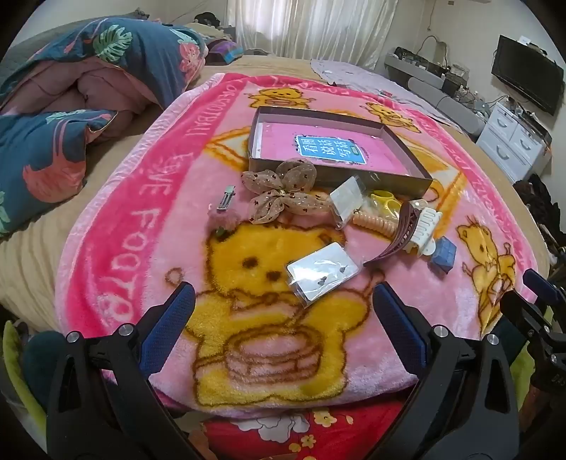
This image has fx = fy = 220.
The distance from the camera to the surface at (x=246, y=169) is 32 centimetres.
The surface at (x=102, y=251) has a depth from the camera of 20 centimetres.
The surface at (x=406, y=283) is at a depth of 21 centimetres.
Of the surface at (x=402, y=379) and the surface at (x=171, y=98), the more distant from the viewpoint is the surface at (x=171, y=98).
From the camera's viewpoint, the closer of the surface at (x=246, y=344) and the surface at (x=381, y=268) is the surface at (x=246, y=344).
